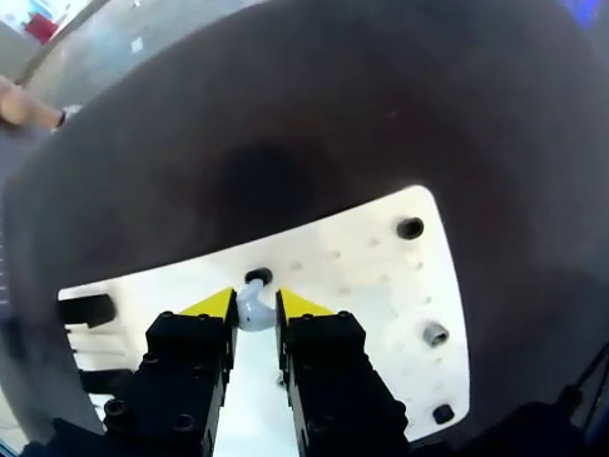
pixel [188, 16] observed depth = 103.9 cm.
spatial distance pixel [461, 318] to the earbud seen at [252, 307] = 11.2 cm.
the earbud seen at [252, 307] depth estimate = 10.1 cm.
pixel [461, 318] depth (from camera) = 12.3 cm.
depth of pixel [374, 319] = 12.9 cm.
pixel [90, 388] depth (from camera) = 12.4 cm.
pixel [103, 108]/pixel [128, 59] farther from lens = Pixel [128, 59].
